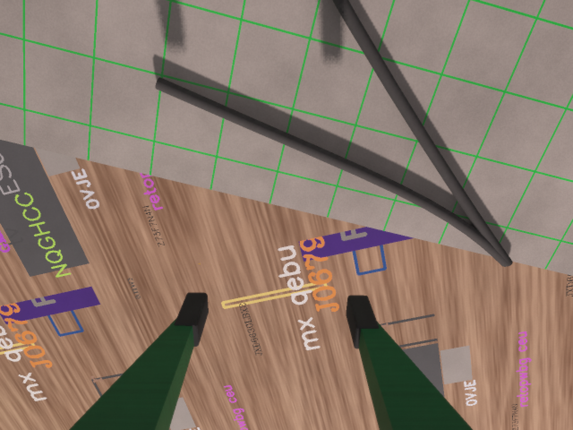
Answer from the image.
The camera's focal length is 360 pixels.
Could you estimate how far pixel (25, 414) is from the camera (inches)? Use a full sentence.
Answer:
The camera is separated from pixel (25, 414) by 10.6 inches.
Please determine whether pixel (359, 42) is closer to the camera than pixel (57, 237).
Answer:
yes
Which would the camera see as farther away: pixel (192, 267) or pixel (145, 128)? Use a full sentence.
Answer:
Checking pixel (192, 267) against pixel (145, 128), the farther from the camera turns out to be pixel (192, 267).
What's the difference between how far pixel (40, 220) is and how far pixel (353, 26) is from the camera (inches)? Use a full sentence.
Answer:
Pixel (40, 220) is more remote from the camera than pixel (353, 26) by 1.7 inches.
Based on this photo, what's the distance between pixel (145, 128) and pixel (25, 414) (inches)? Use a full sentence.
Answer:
From pixel (145, 128) to pixel (25, 414) it is 9.4 inches.
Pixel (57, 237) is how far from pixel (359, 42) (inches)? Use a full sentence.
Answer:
Pixel (359, 42) and pixel (57, 237) are 8.0 inches apart.
